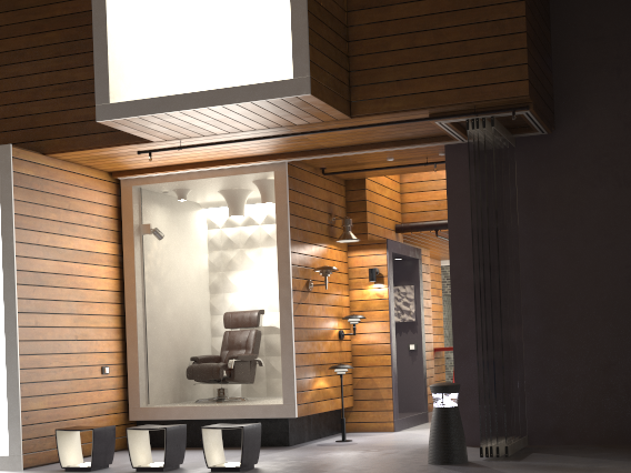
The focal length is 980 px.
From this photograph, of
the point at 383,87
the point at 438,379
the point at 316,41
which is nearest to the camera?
the point at 316,41

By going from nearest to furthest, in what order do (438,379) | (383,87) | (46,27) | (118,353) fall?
1. (383,87)
2. (46,27)
3. (118,353)
4. (438,379)

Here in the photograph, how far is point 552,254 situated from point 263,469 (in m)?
3.46

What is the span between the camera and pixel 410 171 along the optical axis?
11.6 meters

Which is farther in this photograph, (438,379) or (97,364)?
(438,379)

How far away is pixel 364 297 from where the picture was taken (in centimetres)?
1184

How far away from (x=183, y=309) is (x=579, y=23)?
5601mm

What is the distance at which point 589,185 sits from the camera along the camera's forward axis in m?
9.38

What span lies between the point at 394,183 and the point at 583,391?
15.3 feet

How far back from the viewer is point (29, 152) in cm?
990

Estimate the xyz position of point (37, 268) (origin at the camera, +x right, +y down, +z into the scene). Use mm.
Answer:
(-2700, 320, 9826)

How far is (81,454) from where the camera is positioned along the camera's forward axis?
9.37 metres

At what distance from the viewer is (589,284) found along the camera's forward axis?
929cm

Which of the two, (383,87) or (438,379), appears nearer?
(383,87)

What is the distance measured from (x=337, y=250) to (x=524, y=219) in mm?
2759

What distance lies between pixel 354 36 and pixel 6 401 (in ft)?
15.4

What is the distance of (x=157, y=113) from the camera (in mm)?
8549

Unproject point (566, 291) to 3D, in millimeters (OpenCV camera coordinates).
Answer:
(2422, 525, 9373)

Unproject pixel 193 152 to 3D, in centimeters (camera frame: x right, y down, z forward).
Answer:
(-122, -83, 1018)

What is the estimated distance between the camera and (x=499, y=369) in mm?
8550

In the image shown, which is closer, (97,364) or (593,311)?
(593,311)

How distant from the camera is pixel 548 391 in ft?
30.6

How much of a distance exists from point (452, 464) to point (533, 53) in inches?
143
